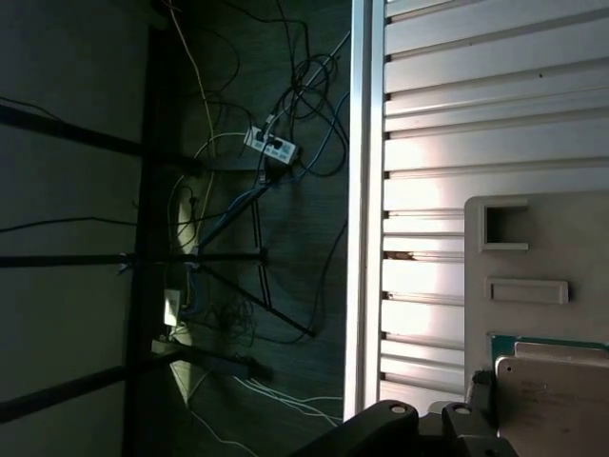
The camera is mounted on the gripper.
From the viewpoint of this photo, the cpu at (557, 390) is 126 mm away.
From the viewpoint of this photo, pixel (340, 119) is 1204 mm away.
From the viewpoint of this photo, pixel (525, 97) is 327 mm away.
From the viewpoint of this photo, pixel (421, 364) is 342 mm away.
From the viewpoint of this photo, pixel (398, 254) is 353 mm away.
